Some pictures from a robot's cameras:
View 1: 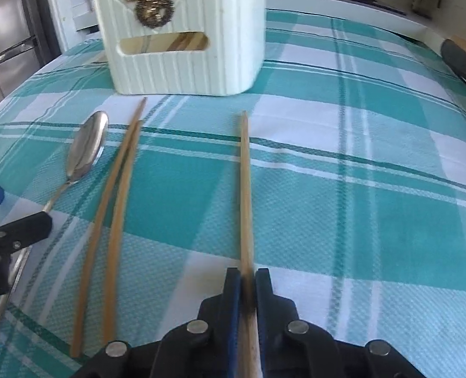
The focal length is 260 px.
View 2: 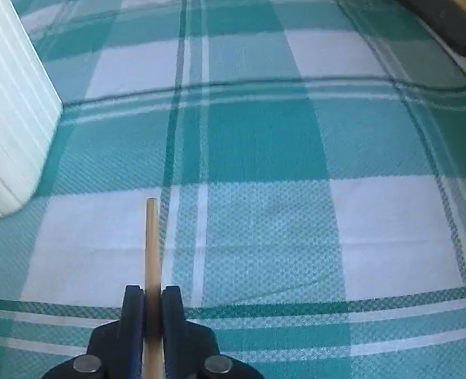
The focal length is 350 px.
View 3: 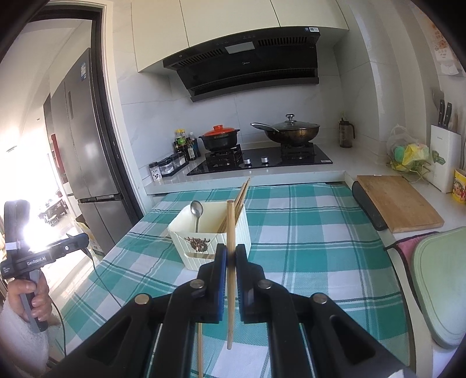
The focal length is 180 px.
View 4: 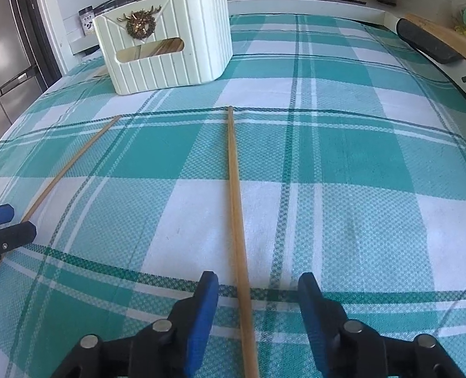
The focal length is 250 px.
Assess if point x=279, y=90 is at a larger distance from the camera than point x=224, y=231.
Yes
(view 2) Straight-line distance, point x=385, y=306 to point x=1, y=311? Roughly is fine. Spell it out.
Two hundred twelve millimetres
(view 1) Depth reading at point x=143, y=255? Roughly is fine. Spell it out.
One hundred thirty-seven millimetres
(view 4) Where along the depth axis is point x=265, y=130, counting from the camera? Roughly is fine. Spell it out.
Two hundred thirteen millimetres
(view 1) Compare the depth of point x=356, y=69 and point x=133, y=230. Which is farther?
Point x=356, y=69
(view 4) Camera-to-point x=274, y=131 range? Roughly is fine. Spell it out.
Two hundred ten millimetres
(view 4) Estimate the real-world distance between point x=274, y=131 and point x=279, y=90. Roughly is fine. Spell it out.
Eighty-one millimetres
